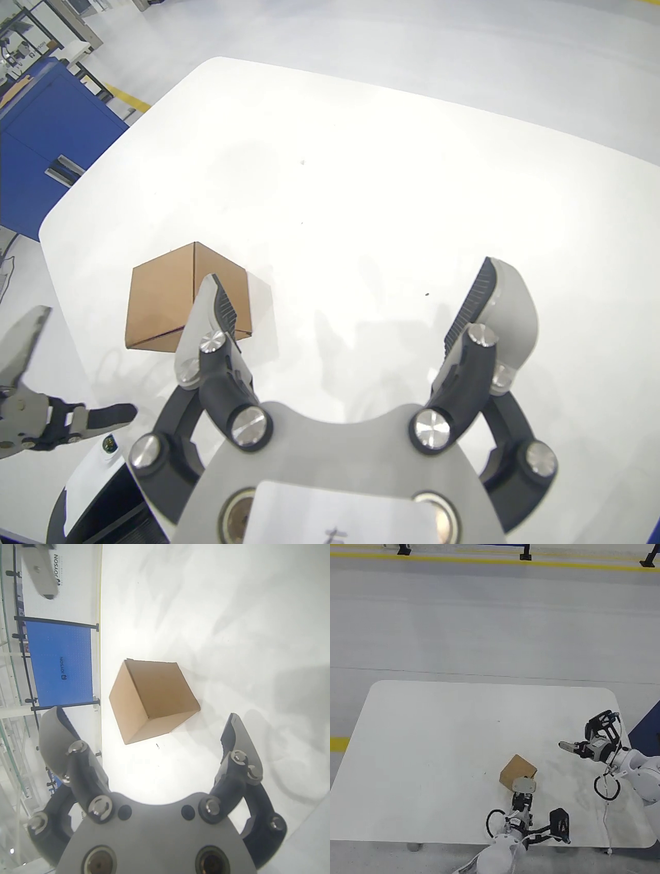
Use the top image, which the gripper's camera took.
1. Need depth of the carton at (169, 299) from the camera. [inches]
8.2 in
2. I'm wondering how far the carton at (169, 299) is from the surface at (340, 85). [inches]
16.6 in
3. Give me the difference in range between the surface at (556, 210) and the surface at (458, 380), the first being farther. [inches]
7.1 in
4. If I'm looking through this camera, how far away is the surface at (82, 374)? [inches]
11.7 in
5. i need the depth for the surface at (210, 178)
[inches]
15.7 in
6. Roughly how far is the surface at (82, 374) from the surface at (441, 358) in the actual scene? [inches]
17.7 in
7. The surface at (126, 311) is how far from the camera? [inches]
12.7 in
8. Work out how far the surface at (340, 85) is from the camera's viewpoint. [inches]
16.3 in
